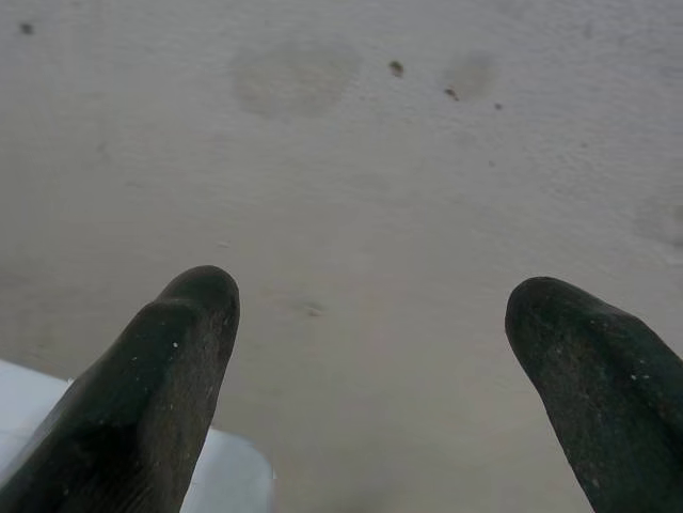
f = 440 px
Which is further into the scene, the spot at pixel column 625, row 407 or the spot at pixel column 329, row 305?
The spot at pixel column 329, row 305.

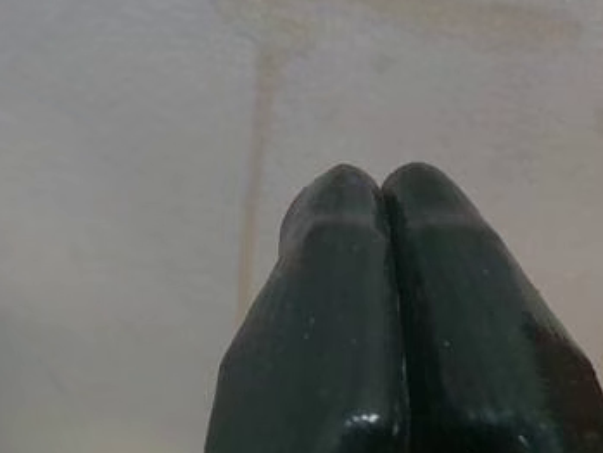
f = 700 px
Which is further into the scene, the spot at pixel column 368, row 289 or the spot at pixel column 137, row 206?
The spot at pixel column 137, row 206.

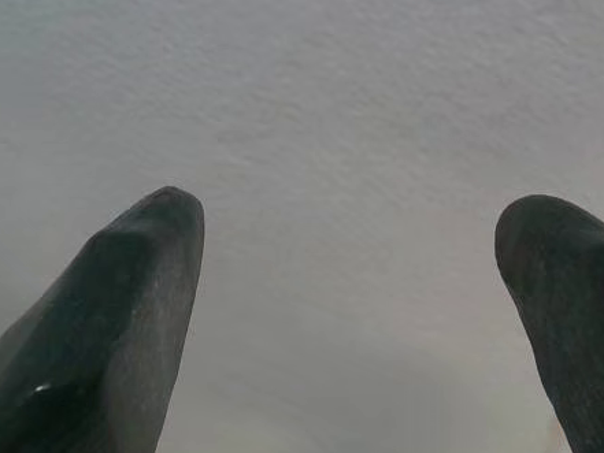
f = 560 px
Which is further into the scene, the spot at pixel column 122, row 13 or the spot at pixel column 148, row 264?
The spot at pixel column 122, row 13.

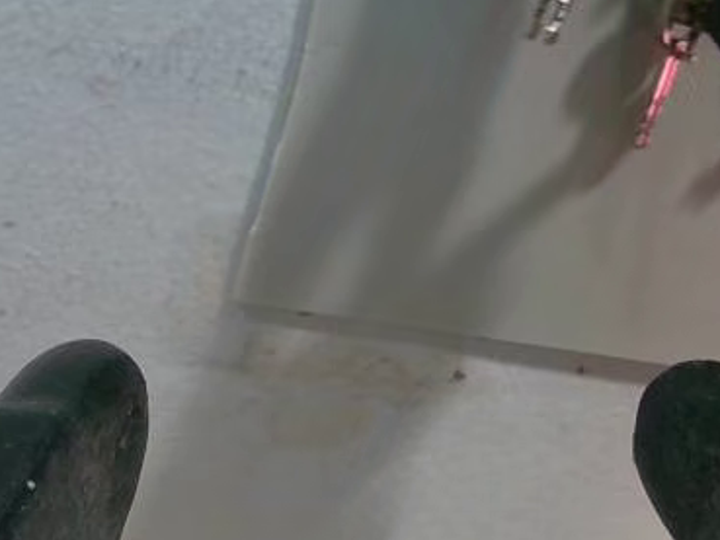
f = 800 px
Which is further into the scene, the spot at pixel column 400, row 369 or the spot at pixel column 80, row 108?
The spot at pixel column 400, row 369.

